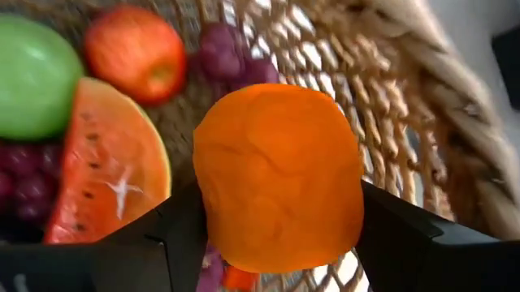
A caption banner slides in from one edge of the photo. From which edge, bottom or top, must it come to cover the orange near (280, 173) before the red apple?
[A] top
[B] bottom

[B] bottom

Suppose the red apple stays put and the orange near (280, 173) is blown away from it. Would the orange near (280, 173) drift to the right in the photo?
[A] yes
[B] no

[A] yes

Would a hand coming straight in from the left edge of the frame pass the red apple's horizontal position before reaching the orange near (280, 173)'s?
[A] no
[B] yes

[B] yes

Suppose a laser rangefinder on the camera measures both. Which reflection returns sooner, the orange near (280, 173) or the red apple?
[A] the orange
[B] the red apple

[A] the orange

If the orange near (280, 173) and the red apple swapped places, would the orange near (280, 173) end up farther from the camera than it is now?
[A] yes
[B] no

[A] yes

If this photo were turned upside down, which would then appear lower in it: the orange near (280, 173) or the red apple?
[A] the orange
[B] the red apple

[B] the red apple

